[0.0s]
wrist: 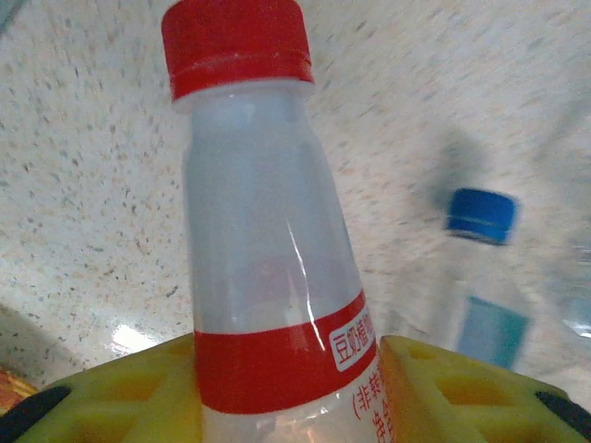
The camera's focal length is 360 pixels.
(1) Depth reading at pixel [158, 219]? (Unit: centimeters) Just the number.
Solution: 18.3
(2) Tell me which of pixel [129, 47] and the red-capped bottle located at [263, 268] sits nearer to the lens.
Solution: red-capped bottle located at [263, 268]
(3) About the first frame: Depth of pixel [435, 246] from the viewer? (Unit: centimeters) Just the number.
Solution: 20.5
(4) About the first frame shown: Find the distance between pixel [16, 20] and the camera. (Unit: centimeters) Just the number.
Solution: 16.7
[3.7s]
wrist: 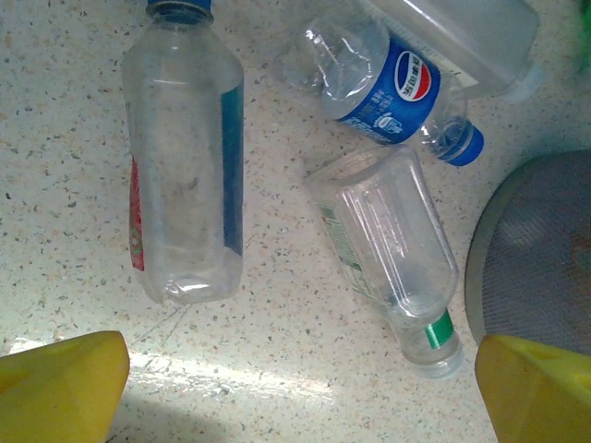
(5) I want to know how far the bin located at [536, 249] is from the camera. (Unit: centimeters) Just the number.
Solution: 25.3
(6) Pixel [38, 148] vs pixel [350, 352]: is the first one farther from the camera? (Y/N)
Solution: N
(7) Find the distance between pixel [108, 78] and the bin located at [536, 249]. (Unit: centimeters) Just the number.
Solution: 29.5
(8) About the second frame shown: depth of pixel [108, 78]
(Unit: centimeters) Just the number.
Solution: 19.1
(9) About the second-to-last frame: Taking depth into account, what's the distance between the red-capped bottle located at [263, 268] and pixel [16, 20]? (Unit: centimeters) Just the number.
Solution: 18.8
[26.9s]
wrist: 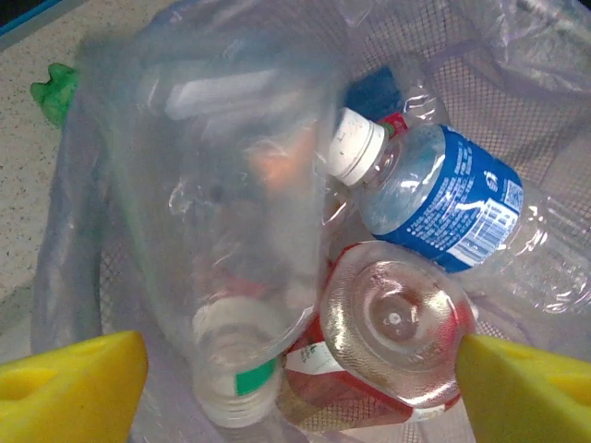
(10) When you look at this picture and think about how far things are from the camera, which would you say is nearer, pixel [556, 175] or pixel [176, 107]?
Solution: pixel [176, 107]
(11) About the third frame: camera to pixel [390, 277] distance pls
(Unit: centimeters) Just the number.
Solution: 14.9
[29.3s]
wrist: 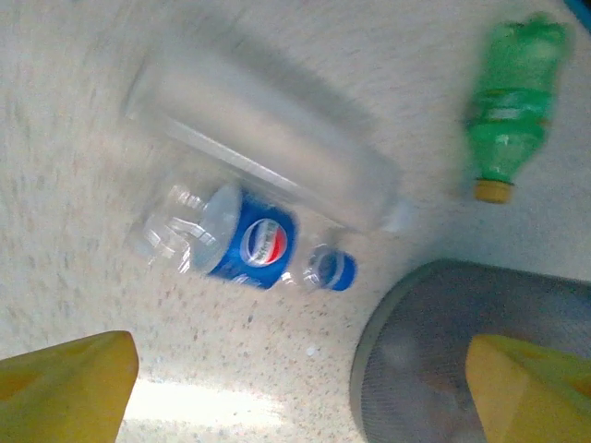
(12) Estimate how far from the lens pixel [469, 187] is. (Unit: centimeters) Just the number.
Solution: 35.5
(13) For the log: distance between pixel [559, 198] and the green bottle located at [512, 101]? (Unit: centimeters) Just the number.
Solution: 19.7
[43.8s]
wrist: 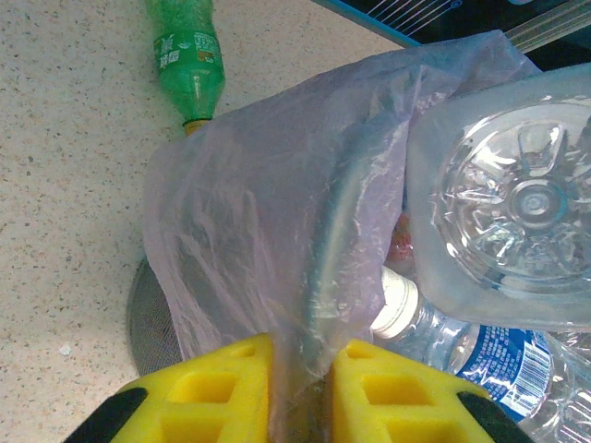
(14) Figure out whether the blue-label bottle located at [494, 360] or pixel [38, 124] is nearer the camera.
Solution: blue-label bottle located at [494, 360]
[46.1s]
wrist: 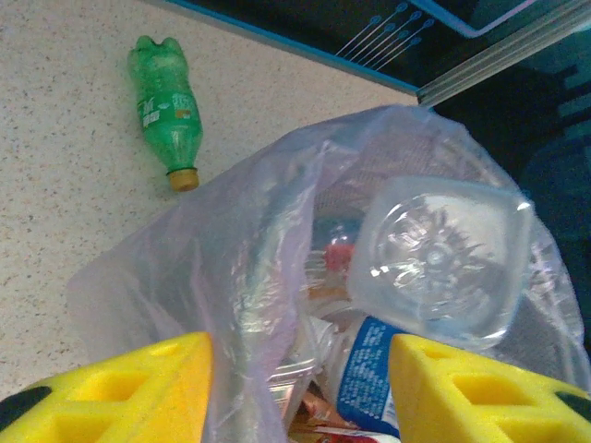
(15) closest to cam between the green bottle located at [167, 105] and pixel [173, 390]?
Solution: pixel [173, 390]
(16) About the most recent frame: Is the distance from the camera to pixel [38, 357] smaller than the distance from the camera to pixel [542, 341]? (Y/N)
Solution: N
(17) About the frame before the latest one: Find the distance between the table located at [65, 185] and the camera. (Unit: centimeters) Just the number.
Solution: 29.3
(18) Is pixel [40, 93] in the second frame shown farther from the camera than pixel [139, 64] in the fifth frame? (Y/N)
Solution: N
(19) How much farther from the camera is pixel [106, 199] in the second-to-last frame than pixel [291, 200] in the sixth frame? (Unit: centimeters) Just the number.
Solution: 20.3
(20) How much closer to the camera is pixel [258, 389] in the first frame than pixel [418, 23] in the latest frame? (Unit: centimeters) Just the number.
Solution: 52.6
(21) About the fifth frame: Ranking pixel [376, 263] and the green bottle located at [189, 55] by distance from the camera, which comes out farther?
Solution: green bottle located at [189, 55]
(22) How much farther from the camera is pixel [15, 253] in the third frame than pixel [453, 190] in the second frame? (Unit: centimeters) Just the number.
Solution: 7.3
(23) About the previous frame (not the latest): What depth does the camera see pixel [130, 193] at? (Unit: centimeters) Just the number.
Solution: 32.3
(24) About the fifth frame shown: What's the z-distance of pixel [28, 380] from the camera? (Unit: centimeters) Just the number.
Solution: 26.4
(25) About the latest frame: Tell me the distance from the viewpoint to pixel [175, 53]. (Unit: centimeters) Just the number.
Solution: 37.4
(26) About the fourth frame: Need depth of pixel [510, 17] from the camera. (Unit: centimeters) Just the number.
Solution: 35.1
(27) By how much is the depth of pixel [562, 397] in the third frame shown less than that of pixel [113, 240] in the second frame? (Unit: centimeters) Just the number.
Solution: 14.1
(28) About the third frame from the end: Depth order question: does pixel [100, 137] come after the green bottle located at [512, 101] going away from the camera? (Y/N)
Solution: N
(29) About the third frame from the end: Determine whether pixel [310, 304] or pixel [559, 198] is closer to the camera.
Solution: pixel [310, 304]
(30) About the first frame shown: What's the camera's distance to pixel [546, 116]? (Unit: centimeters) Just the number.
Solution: 20.6
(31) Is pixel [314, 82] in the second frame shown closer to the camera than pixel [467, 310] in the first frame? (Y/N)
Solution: Y
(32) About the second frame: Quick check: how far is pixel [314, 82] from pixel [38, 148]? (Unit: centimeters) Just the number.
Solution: 14.6
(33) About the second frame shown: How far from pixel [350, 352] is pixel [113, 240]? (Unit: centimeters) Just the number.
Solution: 18.1
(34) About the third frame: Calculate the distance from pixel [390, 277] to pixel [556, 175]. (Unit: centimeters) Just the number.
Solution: 12.4
